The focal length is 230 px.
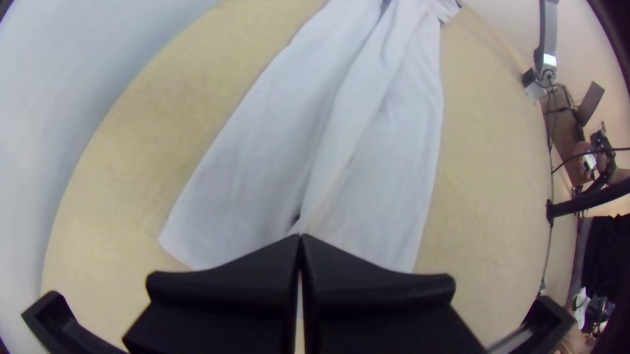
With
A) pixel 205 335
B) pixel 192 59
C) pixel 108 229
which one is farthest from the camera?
pixel 192 59

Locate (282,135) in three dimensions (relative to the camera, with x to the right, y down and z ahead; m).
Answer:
(-0.016, -0.044, 0.212)

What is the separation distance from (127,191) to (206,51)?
18.9 cm

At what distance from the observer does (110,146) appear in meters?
0.19

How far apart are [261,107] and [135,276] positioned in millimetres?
209

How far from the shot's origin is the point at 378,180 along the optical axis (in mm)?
210

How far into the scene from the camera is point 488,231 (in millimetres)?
213

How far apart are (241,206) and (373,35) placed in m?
0.26

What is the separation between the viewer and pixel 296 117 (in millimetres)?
219

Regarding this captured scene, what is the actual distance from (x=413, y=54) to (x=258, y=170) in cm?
26.9

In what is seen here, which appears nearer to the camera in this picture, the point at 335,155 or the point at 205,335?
the point at 205,335

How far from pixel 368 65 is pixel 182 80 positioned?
0.21 meters

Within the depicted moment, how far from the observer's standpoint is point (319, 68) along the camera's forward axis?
0.769 feet

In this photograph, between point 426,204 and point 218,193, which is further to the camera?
point 426,204

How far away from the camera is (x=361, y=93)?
0.21 metres

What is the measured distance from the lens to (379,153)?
0.715ft

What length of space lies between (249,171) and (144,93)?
173mm

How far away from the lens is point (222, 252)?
173mm

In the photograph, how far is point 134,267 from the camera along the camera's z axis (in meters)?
0.17

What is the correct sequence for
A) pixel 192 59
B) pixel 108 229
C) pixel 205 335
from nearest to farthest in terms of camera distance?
pixel 205 335
pixel 108 229
pixel 192 59

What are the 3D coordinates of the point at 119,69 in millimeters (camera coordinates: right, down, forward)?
(-248, -154, 208)

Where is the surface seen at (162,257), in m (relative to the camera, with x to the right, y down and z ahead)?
(-0.126, 0.071, 0.173)

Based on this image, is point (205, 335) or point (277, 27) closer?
point (205, 335)
